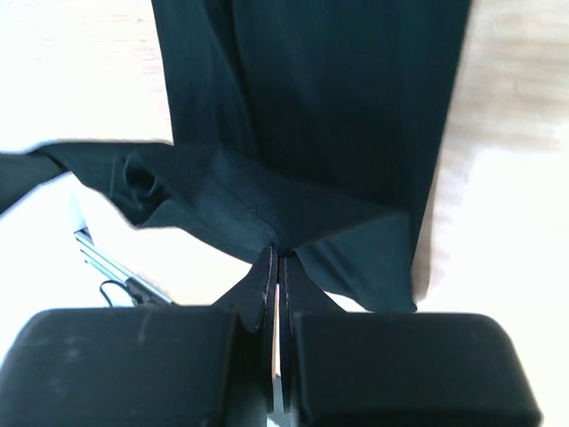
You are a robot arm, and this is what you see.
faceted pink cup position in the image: No faceted pink cup in view.
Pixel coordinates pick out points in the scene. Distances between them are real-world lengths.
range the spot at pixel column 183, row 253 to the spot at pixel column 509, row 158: 38.0 centimetres.
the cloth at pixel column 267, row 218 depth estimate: 16.8 centimetres.
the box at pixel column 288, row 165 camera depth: No box in view.
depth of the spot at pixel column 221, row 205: 18.3 centimetres.
